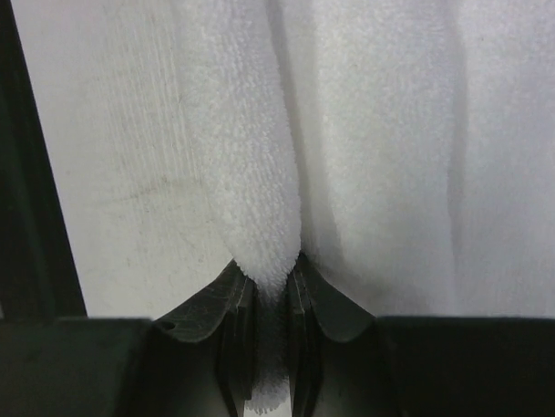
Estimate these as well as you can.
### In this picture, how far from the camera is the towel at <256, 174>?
4.6 inches.

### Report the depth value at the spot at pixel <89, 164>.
8.9 inches.

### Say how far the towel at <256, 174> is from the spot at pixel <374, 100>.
1.9 inches.

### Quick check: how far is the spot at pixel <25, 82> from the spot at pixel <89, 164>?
3.2 inches.

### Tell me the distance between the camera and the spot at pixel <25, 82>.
9.5 inches.

